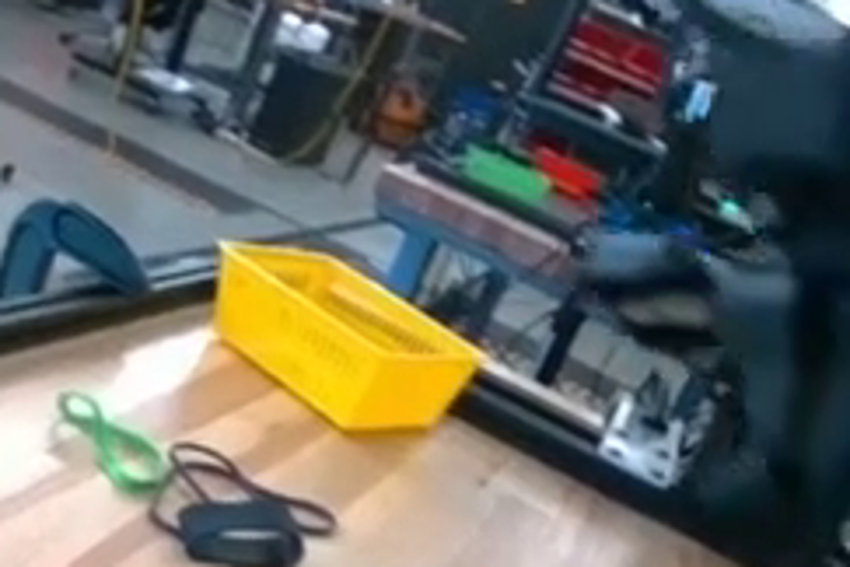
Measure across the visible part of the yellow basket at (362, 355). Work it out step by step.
Actual size ≈ 16.4 cm
Edges: (220, 268), (444, 411)
Apparent size = √((444 − 220)² + (411 − 268)²) = 266 px
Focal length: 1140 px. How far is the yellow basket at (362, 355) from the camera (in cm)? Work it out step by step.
Depth = focal length × actual size ÷ apparent size = 1140 × 16.4 ÷ 266 = 70.3 cm
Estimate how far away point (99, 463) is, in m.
0.507
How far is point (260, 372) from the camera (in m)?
0.696
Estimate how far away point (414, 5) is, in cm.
487.2
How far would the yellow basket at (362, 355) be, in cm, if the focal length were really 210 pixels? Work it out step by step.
Depth = focal length × actual size ÷ apparent size = 210 × 16.4 ÷ 266 = 12.9 cm
